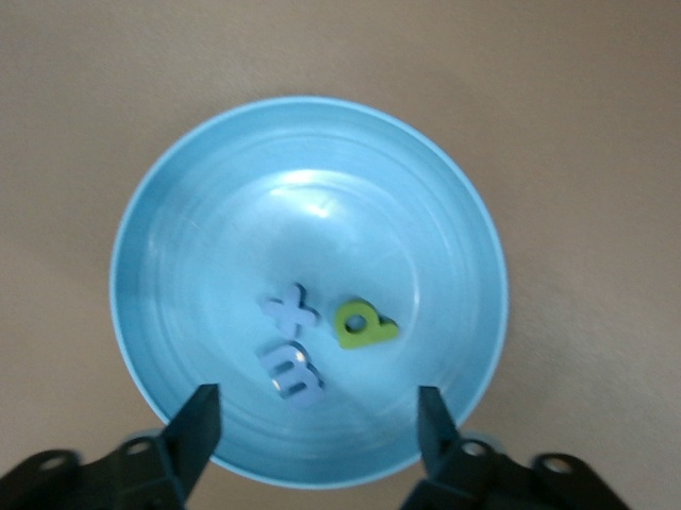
(1) Which of the point at (x=501, y=258) and the point at (x=611, y=421) is at the greater distance from the camera? Tell me briefly.
Solution: The point at (x=611, y=421), by depth.
(2) Which of the point at (x=94, y=296) and the plate at pixel (x=309, y=113) is at the greater distance from the camera? Tell me briefly.
Solution: The point at (x=94, y=296), by depth.
(3) Which of the point at (x=436, y=437) and the point at (x=112, y=165) is at the greater distance from the camera? Tell me briefly.
Solution: The point at (x=112, y=165), by depth.
(4) does the yellow-green letter at pixel (x=365, y=326) sit further than 91 millimeters away from the lens
Solution: Yep.
(5) Estimate depth: the point at (x=564, y=160). [millimetres] Tell me briefly.
Solution: 213 millimeters from the camera.
(6) Depth estimate for the point at (x=53, y=86), please. [millimetres] Tell me briefly.
Solution: Close to 223 millimeters.
